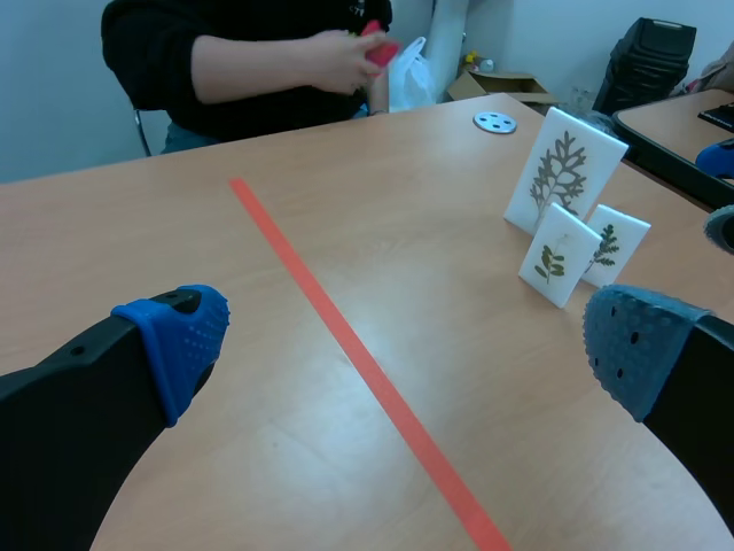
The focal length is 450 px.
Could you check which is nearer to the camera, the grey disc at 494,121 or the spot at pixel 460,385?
The spot at pixel 460,385

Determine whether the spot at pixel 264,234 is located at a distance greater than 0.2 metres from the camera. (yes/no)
Yes

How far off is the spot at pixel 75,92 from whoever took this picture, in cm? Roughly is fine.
91 centimetres

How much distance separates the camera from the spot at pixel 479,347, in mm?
439 millimetres

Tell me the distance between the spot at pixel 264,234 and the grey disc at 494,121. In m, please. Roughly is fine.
0.50 metres

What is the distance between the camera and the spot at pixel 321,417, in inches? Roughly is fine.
15 inches

